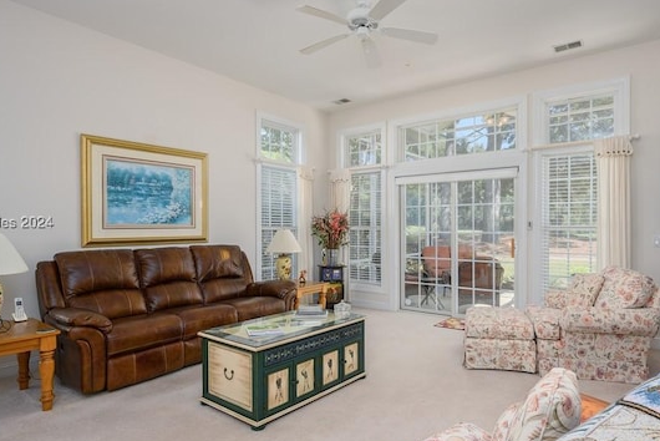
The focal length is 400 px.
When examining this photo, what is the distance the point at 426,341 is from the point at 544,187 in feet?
7.80

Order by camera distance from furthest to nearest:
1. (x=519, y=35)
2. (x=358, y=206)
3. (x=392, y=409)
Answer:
(x=358, y=206)
(x=519, y=35)
(x=392, y=409)

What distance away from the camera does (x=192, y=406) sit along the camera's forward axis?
290 cm

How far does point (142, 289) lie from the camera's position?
4064 mm

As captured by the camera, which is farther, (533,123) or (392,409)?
(533,123)

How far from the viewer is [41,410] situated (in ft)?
9.54

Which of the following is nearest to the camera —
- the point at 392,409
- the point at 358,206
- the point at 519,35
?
the point at 392,409

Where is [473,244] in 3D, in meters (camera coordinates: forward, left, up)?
(5.35, -1.97, -0.33)

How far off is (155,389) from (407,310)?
12.3ft

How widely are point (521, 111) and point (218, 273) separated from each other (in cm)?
417

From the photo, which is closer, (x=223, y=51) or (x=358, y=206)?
(x=223, y=51)

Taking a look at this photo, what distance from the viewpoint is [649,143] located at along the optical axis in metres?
4.02

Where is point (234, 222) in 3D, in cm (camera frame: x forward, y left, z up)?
(542, 125, -3)

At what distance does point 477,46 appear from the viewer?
4.26 metres

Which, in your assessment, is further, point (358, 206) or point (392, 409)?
point (358, 206)

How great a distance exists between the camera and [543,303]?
4.69 metres

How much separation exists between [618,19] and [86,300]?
5.47 metres

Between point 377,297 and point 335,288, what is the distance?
0.79m

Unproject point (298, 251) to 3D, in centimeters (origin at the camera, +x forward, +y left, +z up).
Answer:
(520, 40, -40)

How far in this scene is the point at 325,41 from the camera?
3435 millimetres

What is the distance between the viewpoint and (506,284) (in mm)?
5068

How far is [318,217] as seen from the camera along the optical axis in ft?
21.5

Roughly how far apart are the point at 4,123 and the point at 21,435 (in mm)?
2560
